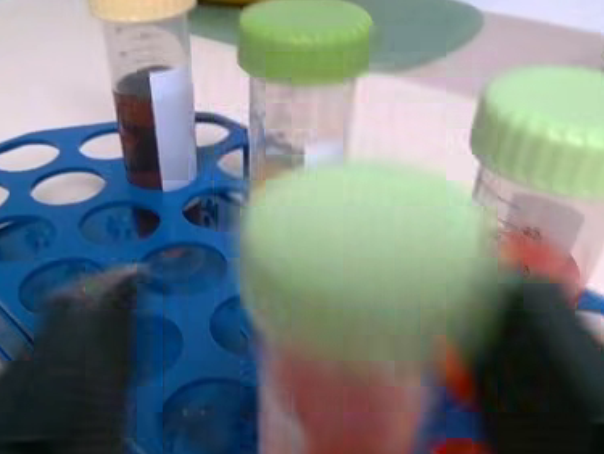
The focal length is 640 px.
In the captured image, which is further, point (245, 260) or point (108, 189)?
point (108, 189)

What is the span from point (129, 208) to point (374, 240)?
154mm

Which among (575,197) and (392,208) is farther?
(575,197)

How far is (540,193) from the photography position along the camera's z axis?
0.399ft

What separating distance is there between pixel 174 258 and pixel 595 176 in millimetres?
123

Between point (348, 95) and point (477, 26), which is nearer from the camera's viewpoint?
point (348, 95)

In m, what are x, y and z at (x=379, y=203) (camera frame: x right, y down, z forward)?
(0.011, -0.003, 0.090)

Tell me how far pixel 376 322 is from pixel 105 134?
0.705 ft

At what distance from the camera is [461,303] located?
0.270ft

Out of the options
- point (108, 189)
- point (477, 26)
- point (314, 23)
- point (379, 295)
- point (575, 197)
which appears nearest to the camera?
point (379, 295)

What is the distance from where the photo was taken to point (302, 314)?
79mm

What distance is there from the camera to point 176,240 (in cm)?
20.4

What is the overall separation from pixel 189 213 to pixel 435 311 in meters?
0.156

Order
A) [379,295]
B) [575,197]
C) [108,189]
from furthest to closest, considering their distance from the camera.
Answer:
1. [108,189]
2. [575,197]
3. [379,295]

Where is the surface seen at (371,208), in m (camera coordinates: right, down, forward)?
(0.009, -0.002, 0.090)

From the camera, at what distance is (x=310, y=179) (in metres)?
0.095

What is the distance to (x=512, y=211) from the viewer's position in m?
0.127

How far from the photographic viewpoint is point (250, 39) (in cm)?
15.4

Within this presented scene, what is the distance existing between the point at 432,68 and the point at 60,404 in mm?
432

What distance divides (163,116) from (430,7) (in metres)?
0.423

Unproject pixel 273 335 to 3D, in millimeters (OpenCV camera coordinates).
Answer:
(-4, 15, 85)

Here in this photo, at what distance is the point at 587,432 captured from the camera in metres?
0.076

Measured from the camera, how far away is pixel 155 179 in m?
0.226
